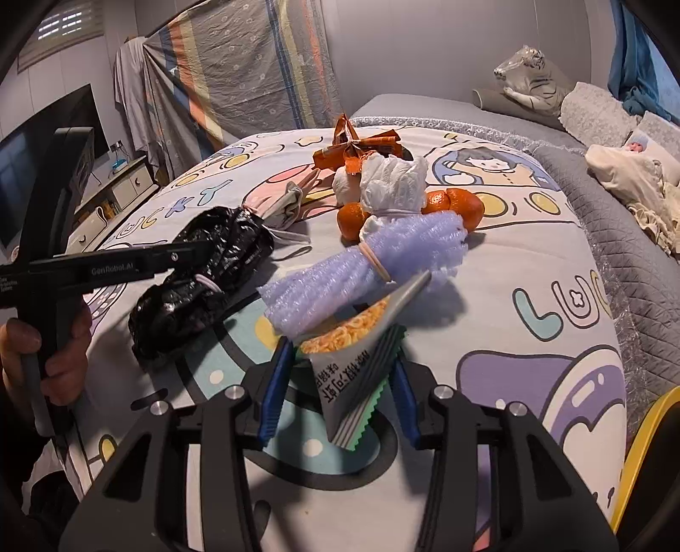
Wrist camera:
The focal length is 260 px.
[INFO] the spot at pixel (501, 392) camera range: 110 mm.
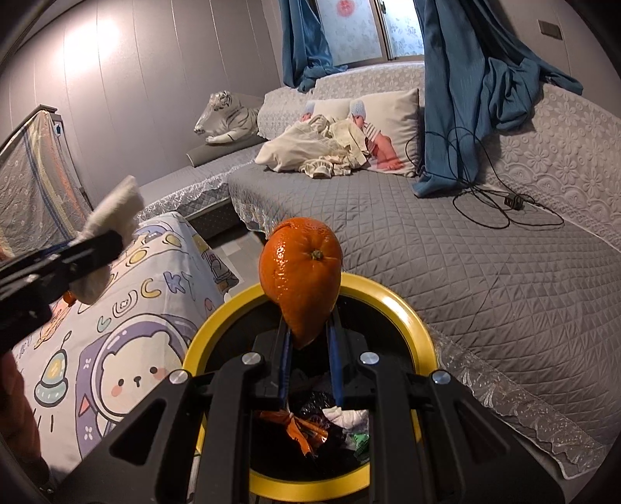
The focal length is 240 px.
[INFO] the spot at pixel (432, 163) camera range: 736 mm.
